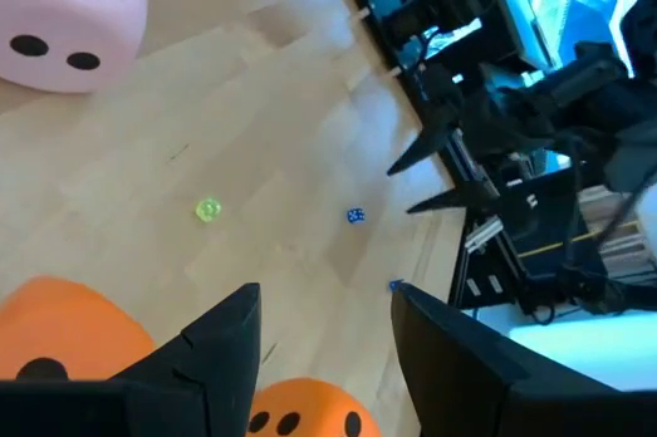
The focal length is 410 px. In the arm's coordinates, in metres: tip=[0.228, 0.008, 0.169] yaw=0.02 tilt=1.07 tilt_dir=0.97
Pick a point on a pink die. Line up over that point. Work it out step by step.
Pink die: at (57, 44)
Spot straight below the gripper: (141, 346)
Offset right in the picture ~ -0.057 m
Offset up in the picture ~ 0.168 m
Picture right, in the arm's axes = (cos(yaw), sin(yaw)) = (cos(0.02), sin(0.02)) = (1.000, 0.020)
Picture up, in the arm's axes = (-sin(yaw), cos(yaw)) = (-0.020, 1.000)
Move = offset right * picture right + offset up * picture up = -0.057 * (1.000, 0.020) + 0.168 * (-0.020, 1.000) = (-0.060, 0.167) m
New position = tip + move = (0.228, 0.008) + (-0.060, 0.167) = (0.168, 0.175) m
Length of the move = sqrt((-0.060)**2 + 0.167**2) = 0.177 m
Lined up already (within 0.02 m)? 0.177 >= 0.02, so no
